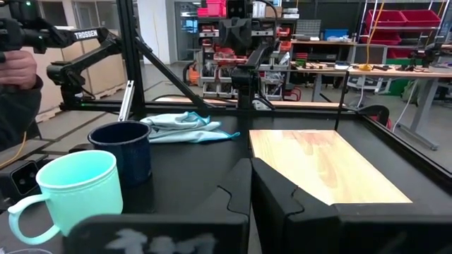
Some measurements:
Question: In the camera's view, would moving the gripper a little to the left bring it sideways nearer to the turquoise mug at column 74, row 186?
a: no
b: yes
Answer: b

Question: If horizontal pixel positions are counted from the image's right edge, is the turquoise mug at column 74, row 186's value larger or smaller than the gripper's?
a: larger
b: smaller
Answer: a

